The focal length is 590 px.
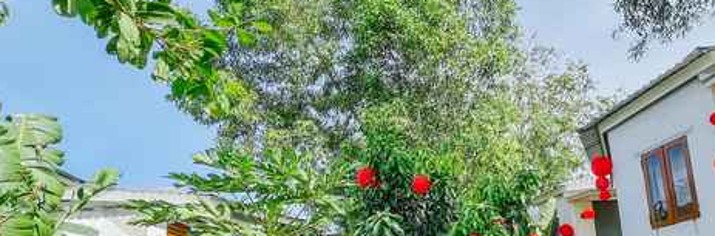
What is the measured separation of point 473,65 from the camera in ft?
49.4

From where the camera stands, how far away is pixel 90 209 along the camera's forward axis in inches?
404

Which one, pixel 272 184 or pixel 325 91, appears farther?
pixel 325 91

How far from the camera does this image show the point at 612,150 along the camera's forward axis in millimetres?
10253

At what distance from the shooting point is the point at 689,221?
26.1 feet

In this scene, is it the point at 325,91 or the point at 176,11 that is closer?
the point at 176,11

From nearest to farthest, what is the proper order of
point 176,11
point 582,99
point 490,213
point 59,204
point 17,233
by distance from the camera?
point 176,11 < point 17,233 < point 59,204 < point 490,213 < point 582,99

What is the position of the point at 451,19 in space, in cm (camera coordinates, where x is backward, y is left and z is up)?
(-1508, -245, 254)

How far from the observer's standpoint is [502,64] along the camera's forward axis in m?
15.2

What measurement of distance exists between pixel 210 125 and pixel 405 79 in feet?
18.8

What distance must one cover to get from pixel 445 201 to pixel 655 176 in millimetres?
3663

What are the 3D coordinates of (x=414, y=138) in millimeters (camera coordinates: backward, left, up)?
(-15096, -1498, -519)

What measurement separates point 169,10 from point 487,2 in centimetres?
1541

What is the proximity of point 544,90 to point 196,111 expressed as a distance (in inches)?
459

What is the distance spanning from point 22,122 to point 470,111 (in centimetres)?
1025

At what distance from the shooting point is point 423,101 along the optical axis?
15.4m

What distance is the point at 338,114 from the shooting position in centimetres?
1694

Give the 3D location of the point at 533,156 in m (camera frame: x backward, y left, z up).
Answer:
(-18.82, -5.81, -1.26)

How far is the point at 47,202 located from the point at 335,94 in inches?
402

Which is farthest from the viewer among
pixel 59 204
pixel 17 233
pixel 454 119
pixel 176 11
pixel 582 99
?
pixel 582 99

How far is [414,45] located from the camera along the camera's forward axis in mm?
14806

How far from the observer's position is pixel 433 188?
10.8 m
